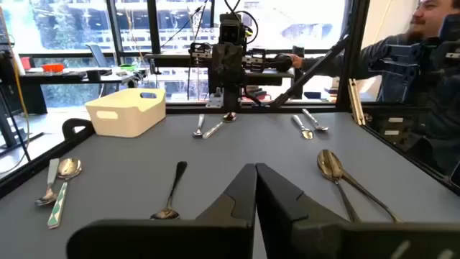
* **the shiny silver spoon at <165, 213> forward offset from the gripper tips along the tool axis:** 16.7 cm
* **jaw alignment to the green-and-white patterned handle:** 25.7 cm left, then 16.1 cm down
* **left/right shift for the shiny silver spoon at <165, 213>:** 10.3 cm left
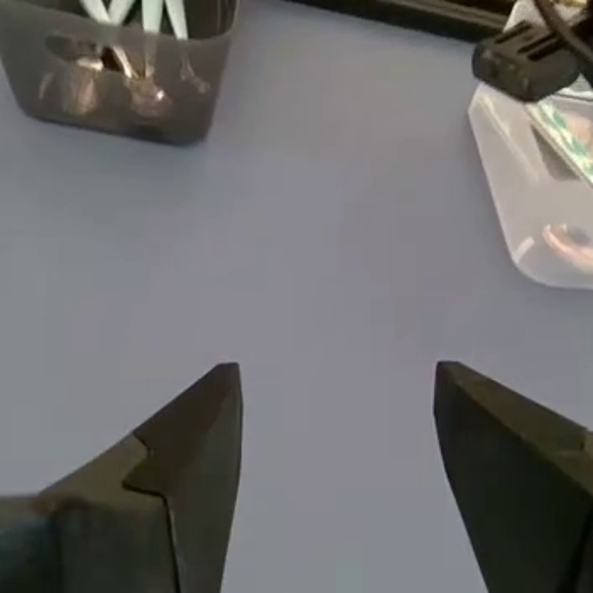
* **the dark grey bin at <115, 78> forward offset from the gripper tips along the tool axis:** 23.2 cm
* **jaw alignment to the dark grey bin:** 10.3 cm left, then 6.4 cm up
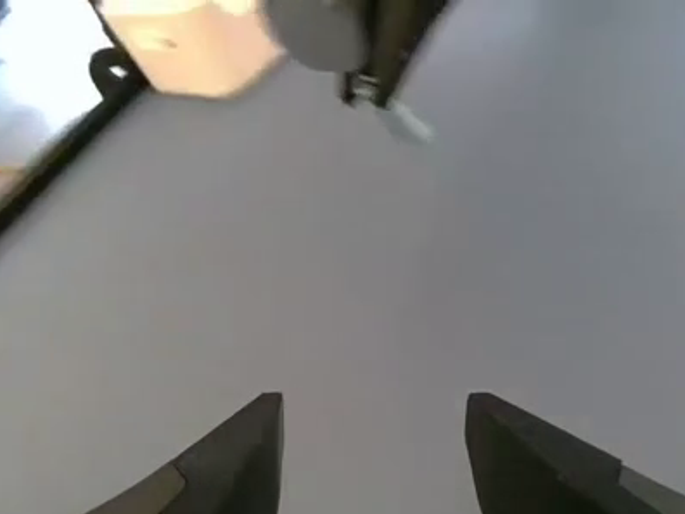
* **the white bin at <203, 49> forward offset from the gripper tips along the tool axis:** 40.4 cm
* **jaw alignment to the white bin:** 10.8 cm left, then 10.6 cm up
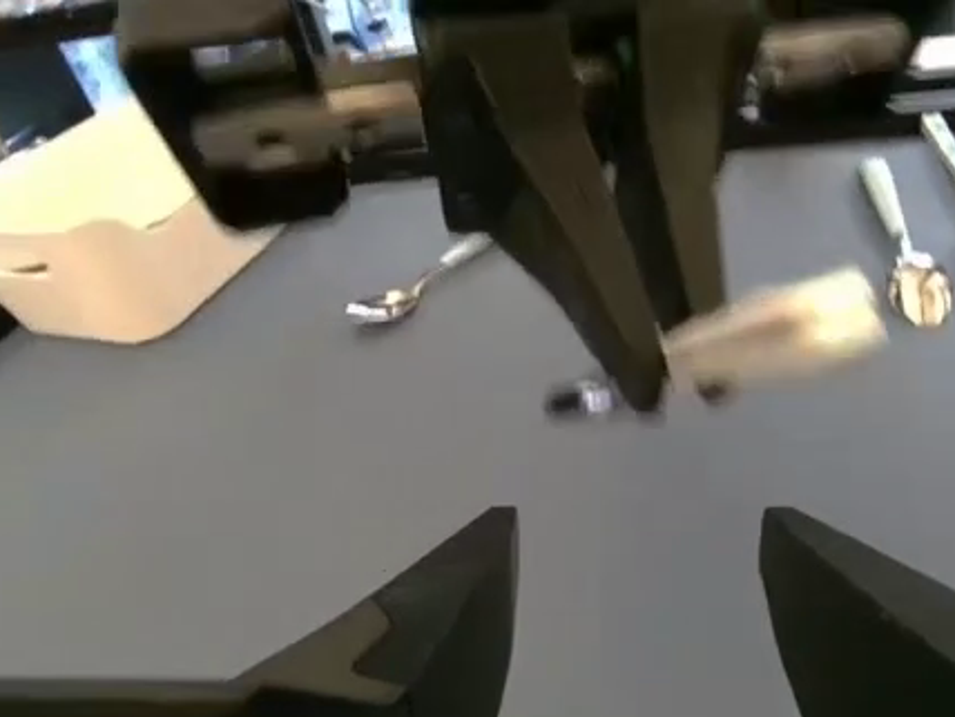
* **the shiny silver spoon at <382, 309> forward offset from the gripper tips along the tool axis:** 30.1 cm
